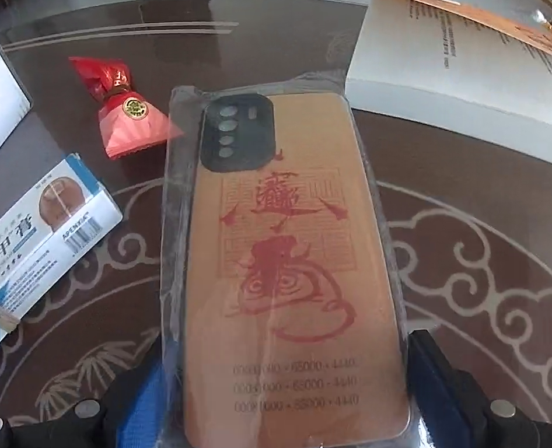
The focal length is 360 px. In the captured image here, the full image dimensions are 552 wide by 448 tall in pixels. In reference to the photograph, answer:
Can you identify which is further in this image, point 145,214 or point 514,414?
point 145,214

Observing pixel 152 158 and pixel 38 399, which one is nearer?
pixel 38 399

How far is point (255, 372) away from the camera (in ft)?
0.350

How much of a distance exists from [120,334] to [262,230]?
2.84 inches

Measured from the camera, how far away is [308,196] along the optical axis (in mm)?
141

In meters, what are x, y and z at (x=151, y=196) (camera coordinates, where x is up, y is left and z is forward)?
(0.013, 0.060, 0.167)

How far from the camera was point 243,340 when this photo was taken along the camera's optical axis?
0.368 feet

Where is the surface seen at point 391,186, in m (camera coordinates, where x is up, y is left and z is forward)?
(0.017, -0.053, 0.158)

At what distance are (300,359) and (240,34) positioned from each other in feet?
0.752

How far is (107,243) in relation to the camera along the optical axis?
15.5 centimetres

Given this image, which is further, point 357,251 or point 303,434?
point 357,251

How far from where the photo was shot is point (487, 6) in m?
1.322

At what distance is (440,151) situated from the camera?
0.167 m

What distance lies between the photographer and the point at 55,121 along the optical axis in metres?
0.212

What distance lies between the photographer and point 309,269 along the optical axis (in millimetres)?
124

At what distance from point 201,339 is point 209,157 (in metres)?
0.080

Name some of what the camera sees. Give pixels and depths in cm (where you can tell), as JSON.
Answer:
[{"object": "flat white box", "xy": [507, 75], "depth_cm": 16.4}, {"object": "dark round table", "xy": [519, 367], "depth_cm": 11.0}, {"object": "red candy packet", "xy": [122, 110], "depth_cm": 16.6}, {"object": "clear plastic bag", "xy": [286, 285]}]

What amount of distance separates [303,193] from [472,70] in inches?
4.94
